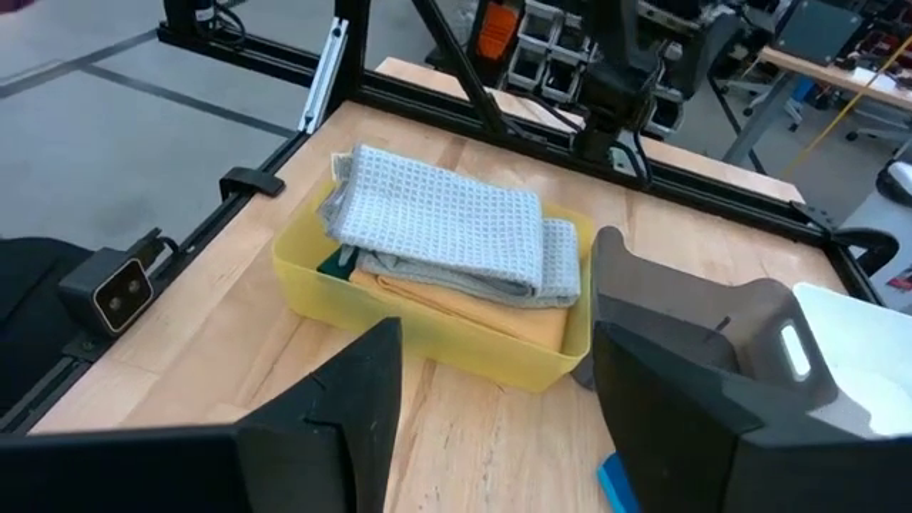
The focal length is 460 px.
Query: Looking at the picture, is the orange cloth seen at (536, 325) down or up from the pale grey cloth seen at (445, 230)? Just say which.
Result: down
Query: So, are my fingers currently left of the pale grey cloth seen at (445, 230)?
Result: nope
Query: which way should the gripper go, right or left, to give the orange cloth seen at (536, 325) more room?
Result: left
